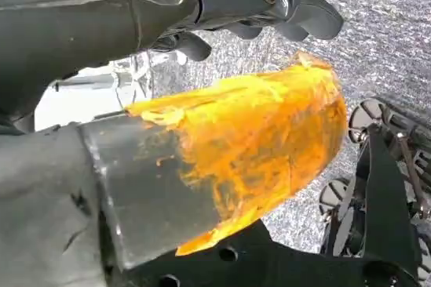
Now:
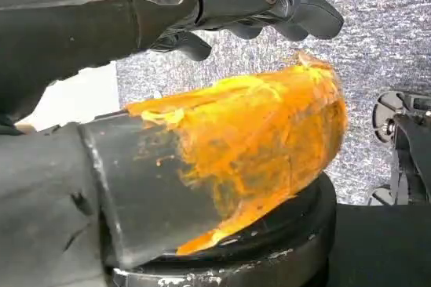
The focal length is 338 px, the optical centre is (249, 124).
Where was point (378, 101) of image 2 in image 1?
[360, 104]
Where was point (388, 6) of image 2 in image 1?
[400, 16]
